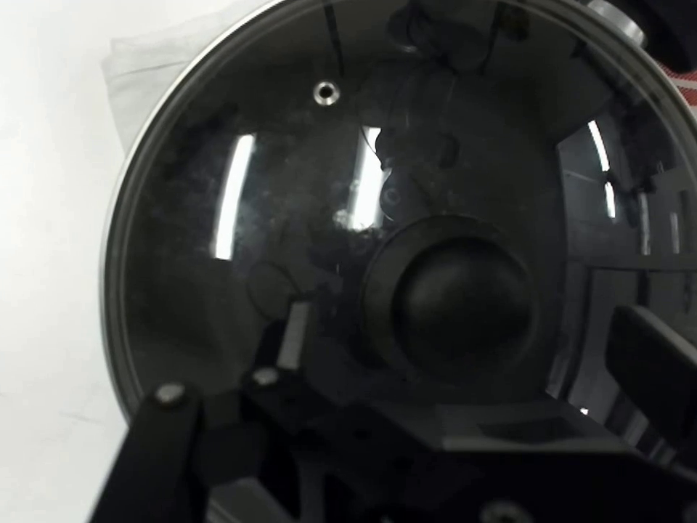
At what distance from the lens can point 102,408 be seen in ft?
1.07

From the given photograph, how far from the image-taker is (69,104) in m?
0.31

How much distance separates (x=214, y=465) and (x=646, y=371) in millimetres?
111

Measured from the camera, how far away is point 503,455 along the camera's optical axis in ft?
0.31

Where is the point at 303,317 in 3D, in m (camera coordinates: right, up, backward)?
(-0.012, -0.015, -0.144)

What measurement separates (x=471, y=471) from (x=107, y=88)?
12.12 inches

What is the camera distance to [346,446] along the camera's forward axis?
8.8 centimetres

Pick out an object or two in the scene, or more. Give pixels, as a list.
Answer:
- lid [258,218]

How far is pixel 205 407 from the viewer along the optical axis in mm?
108

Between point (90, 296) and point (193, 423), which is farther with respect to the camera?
point (90, 296)

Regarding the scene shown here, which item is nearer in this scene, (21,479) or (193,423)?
(193,423)

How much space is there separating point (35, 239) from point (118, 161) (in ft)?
0.22

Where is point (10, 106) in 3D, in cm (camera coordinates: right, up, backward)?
(-19.3, 8.9, -30.9)

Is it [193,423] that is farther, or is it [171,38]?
[171,38]

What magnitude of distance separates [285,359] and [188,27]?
0.841 feet

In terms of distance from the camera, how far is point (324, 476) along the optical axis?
0.308ft

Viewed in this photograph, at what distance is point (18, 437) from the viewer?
12.78 inches

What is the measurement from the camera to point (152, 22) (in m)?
0.31
